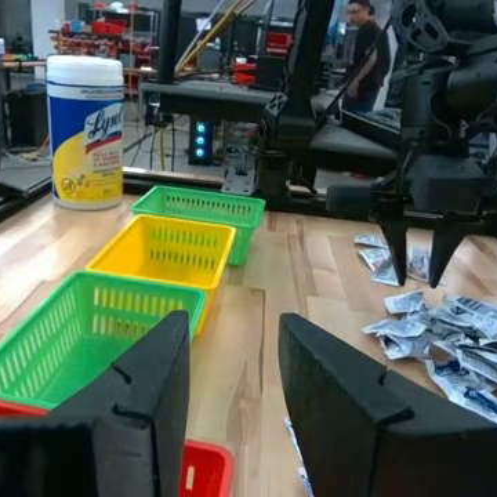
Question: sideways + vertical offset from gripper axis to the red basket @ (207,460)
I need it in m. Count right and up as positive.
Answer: -0.005, -0.112

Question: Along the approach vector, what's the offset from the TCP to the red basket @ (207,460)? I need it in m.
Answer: 0.071

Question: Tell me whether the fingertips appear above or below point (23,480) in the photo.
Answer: above

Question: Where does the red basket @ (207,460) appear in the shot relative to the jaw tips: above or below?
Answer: below

